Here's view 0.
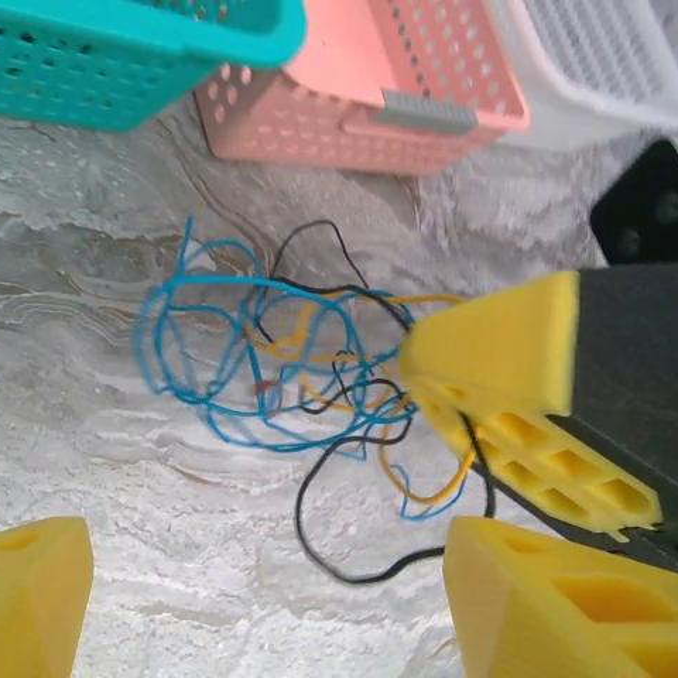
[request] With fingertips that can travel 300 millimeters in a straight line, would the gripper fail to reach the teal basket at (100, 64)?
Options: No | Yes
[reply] No
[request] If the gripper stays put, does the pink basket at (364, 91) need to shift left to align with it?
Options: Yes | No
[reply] Yes
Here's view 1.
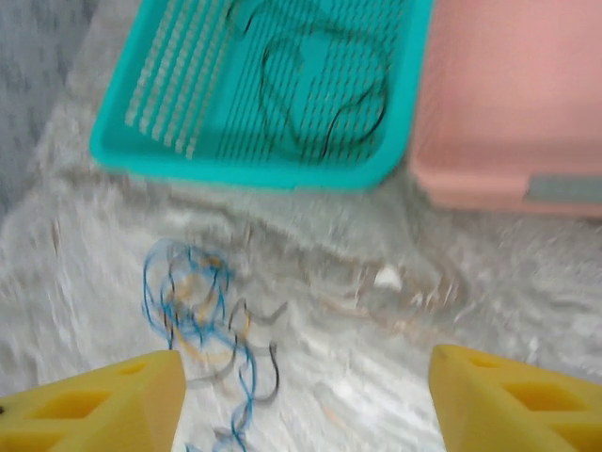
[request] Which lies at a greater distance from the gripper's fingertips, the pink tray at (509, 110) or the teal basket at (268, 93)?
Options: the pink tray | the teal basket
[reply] the teal basket
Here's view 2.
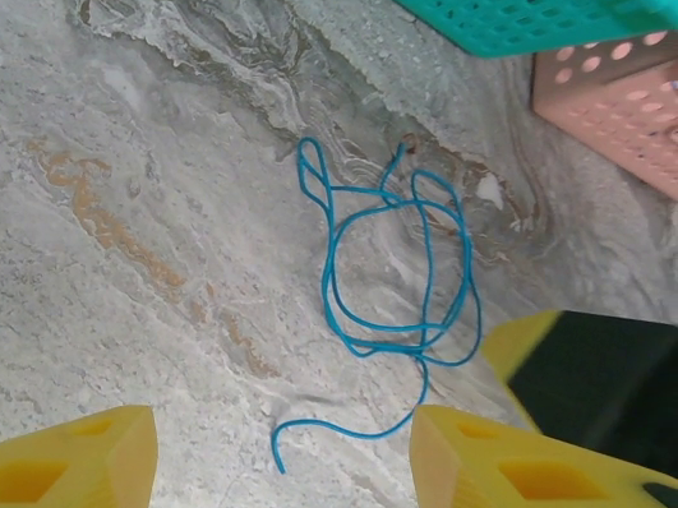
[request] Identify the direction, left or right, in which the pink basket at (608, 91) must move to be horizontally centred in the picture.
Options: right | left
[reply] left
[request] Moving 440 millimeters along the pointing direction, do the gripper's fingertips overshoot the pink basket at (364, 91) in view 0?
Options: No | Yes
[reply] Yes
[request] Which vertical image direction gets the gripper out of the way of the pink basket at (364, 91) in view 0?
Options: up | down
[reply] down
